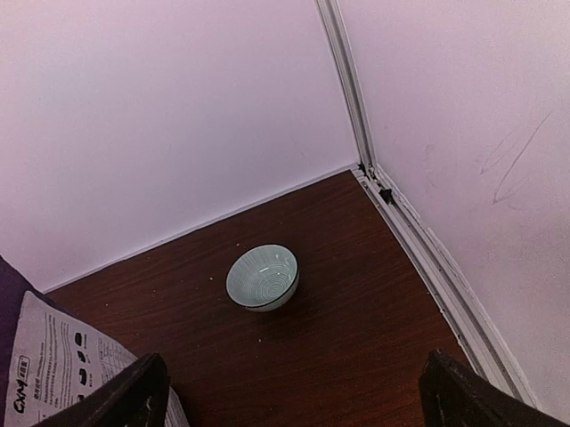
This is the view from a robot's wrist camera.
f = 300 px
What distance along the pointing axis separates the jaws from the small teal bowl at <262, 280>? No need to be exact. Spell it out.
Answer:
thirty-one centimetres
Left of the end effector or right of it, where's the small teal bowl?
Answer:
left
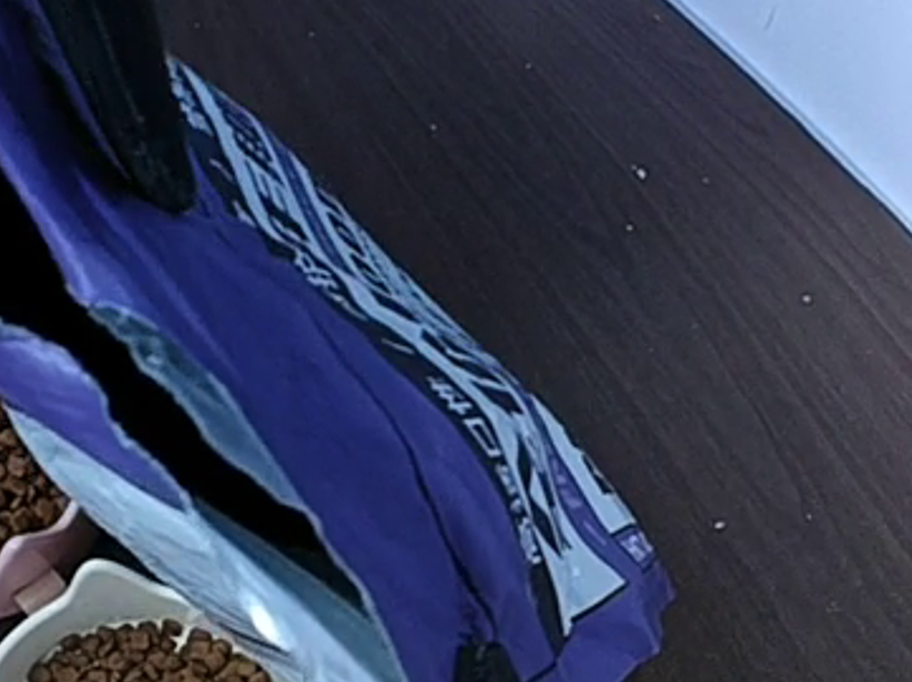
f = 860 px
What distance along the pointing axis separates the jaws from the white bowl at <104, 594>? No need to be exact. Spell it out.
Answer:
fourteen centimetres
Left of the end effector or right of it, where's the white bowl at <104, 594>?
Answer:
left
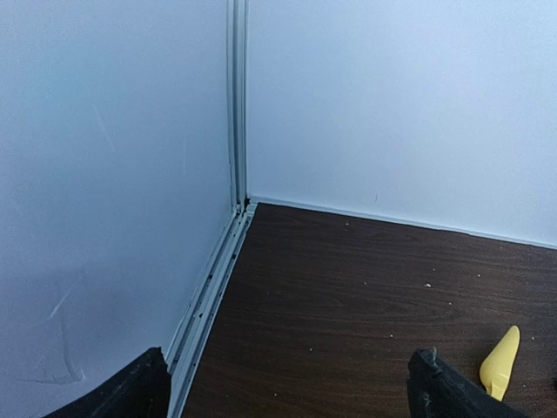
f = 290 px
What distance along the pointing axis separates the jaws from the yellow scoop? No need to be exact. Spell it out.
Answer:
thirteen centimetres
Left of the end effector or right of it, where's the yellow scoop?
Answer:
right
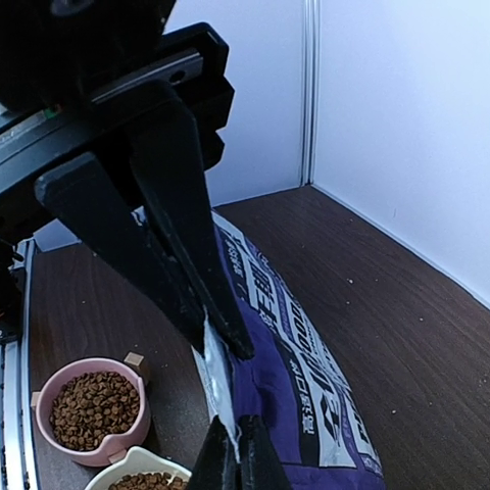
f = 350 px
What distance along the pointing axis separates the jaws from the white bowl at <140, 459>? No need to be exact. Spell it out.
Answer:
eleven centimetres
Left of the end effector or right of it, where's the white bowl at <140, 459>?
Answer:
left
